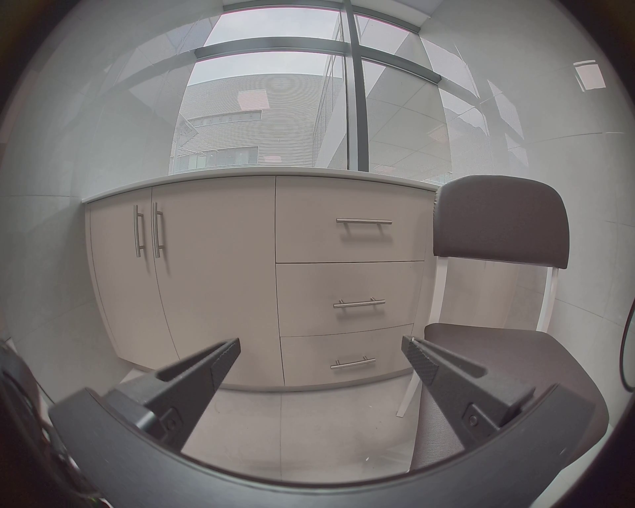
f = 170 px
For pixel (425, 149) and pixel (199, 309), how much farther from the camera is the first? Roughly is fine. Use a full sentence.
The difference in camera distance, pixel (425, 149) minus pixel (199, 309), is 463 mm.
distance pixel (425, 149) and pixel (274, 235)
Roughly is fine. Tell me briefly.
The distance separating pixel (425, 149) and pixel (274, 235) is roughly 1139 mm.
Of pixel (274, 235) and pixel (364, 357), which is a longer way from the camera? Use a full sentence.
Looking at pixel (274, 235) and pixel (364, 357), the one further back is pixel (364, 357).
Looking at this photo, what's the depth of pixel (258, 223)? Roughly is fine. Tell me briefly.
Measured from the camera, pixel (258, 223) is 409 mm away.
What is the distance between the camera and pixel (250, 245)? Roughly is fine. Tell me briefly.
By my estimate, pixel (250, 245) is 415 mm from the camera.
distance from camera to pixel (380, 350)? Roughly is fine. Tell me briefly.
From the lens, pixel (380, 350) is about 525 mm away.
